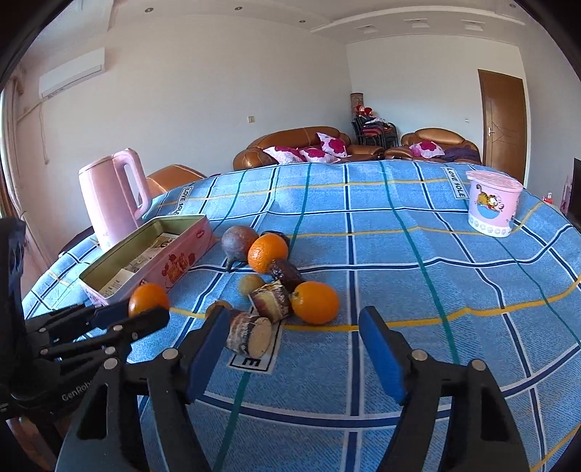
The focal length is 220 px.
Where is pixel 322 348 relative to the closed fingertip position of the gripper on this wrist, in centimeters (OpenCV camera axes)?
(2.1, 3.8, 2.7)

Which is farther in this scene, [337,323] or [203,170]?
[203,170]

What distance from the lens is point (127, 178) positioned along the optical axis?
40.3 cm

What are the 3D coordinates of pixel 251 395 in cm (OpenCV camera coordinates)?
(-2.9, 9.9, 12.7)

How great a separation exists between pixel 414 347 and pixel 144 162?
2.496 metres

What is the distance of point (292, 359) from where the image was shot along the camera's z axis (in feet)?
0.494

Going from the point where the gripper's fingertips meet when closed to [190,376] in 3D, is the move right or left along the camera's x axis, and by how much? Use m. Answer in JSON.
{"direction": "left", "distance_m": 0.037}

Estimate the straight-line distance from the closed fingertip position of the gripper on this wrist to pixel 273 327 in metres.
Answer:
0.062

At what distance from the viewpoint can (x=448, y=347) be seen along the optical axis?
0.414 feet

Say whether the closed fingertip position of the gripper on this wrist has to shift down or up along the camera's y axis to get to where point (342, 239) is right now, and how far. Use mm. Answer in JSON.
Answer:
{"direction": "up", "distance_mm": 50}

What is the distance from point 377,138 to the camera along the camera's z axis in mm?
3231

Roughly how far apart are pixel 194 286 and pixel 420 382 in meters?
0.244

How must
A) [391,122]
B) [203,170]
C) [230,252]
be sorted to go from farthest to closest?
[391,122] → [203,170] → [230,252]

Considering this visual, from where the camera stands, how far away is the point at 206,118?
2076mm

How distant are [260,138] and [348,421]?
289.7 cm

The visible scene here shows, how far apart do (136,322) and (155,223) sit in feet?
1.004

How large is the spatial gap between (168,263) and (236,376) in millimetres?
172

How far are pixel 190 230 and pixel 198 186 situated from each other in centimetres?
27.8

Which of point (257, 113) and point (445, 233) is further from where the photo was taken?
point (257, 113)

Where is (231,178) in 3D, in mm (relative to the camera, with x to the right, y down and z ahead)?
(-145, -168, 492)

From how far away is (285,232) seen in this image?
1.067ft

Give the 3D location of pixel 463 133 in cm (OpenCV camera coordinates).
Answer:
(283.2, -194.4, 251.8)

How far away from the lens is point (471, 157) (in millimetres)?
2185

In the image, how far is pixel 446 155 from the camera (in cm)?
239.6

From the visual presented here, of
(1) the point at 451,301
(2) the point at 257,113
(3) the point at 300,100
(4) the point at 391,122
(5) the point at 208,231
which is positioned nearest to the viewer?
(1) the point at 451,301

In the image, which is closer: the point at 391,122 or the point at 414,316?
the point at 414,316

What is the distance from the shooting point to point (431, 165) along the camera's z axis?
0.381 meters
